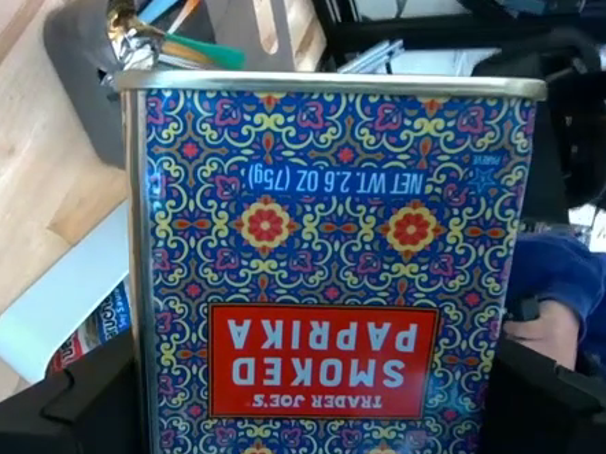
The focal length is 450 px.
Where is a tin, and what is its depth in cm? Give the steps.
Location: (331, 280)
Edges: (131, 280), (507, 289)
Span in the image = √((507 - 131)² + (289 - 280)²) = 376 px
True span ≈ 5.9 cm
Distance from the camera = focal length × true span / span in the image = 450 × 5.9 / 376 = 7.1 cm
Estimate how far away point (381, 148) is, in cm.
6.3
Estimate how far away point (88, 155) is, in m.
0.354
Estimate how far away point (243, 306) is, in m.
0.069
